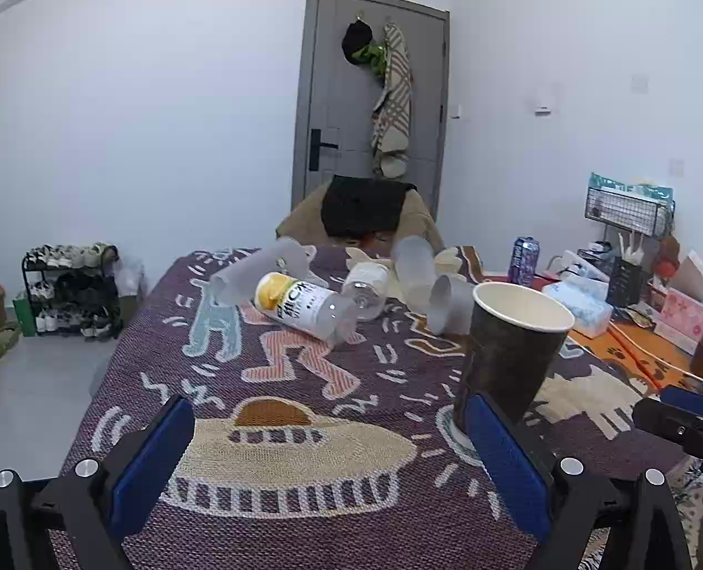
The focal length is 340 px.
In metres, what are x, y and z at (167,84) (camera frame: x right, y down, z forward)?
(-0.967, -1.107, 1.419)

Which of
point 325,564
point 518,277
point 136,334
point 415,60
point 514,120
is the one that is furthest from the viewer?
point 415,60

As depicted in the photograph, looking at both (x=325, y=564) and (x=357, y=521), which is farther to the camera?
(x=357, y=521)

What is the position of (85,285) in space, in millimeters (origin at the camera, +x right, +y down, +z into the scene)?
(-1491, -19, 1498)

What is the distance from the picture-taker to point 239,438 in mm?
253

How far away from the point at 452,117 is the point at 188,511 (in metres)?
2.14

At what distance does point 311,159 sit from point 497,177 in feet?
3.23

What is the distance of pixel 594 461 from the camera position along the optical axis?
0.792 feet

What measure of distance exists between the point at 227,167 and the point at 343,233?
3.010ft

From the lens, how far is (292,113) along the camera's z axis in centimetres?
167.4

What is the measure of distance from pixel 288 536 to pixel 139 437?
0.16 metres

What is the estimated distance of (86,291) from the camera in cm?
148.8

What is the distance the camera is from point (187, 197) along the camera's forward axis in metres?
1.68

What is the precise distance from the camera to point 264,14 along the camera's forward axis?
1.41 meters

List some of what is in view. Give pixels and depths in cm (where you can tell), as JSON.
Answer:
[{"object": "yellow-capped bottle", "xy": [307, 306], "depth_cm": 40.8}, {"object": "clear jar", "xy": [368, 292]}]

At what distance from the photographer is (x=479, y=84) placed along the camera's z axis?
151.1cm

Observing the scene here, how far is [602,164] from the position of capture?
888 mm

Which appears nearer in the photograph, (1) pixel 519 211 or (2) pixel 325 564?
(2) pixel 325 564
